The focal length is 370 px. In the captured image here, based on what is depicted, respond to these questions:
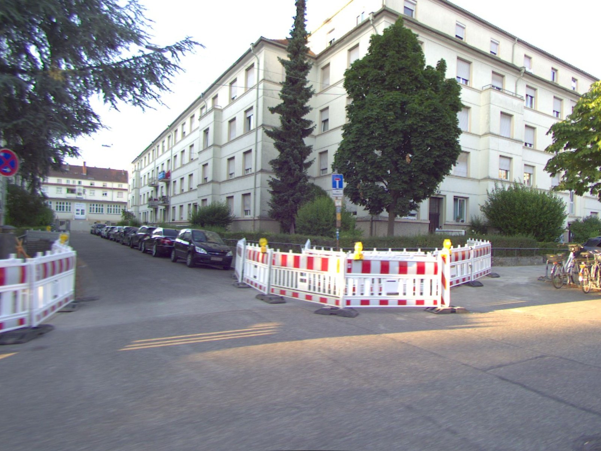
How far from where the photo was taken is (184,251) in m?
14.4

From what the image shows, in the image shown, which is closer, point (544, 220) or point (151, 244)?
point (151, 244)

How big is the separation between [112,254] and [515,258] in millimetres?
19006

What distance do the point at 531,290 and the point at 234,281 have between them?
793cm

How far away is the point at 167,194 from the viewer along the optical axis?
47274mm

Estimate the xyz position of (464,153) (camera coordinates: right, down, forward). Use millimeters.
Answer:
(11394, -4776, 25360)

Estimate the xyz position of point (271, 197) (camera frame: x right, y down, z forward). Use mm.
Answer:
(-1641, -1505, 20777)

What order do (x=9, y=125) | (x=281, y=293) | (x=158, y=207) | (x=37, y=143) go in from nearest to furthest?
1. (x=281, y=293)
2. (x=9, y=125)
3. (x=37, y=143)
4. (x=158, y=207)

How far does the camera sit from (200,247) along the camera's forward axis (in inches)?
566

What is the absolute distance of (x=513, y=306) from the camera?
8.02 meters

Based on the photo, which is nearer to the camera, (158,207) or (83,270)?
(83,270)

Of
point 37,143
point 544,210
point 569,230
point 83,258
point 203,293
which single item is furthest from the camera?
point 569,230

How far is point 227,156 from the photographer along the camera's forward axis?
100 feet

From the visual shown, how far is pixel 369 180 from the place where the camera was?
59.4ft

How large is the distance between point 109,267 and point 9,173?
5.41m

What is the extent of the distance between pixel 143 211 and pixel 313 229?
179 feet

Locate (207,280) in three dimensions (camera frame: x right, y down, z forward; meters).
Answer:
(-2.63, 1.51, 10.59)

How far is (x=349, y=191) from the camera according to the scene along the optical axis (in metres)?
16.4

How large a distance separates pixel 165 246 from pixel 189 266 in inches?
177

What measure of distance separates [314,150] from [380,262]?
21059 millimetres

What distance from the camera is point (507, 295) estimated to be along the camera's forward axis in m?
8.96

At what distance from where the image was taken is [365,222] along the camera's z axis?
22.1 m

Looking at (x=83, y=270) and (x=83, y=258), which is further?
(x=83, y=258)
